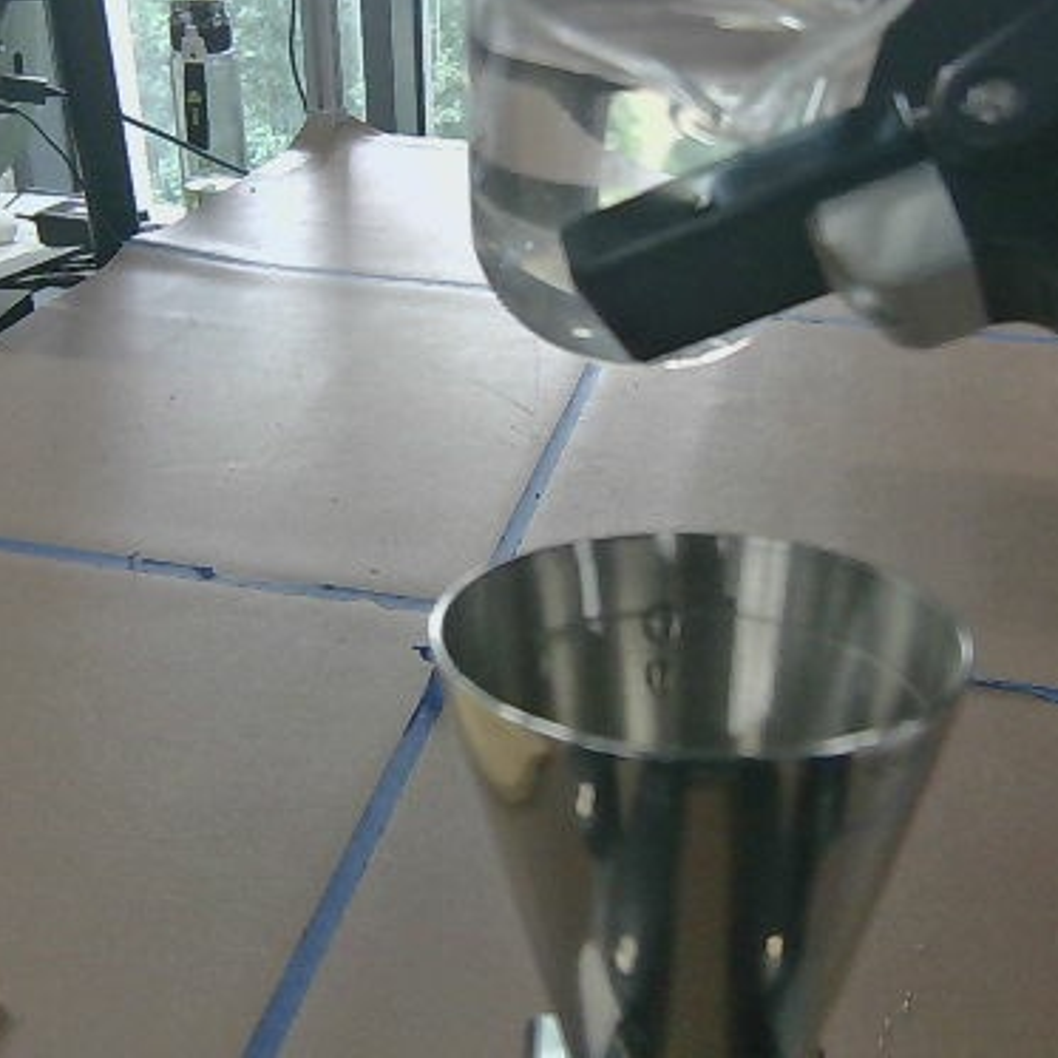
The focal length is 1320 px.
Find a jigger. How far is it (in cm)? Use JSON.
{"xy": [738, 858], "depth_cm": 17.8}
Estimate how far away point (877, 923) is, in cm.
45.4
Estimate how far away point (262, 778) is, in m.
0.511
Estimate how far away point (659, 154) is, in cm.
14.6
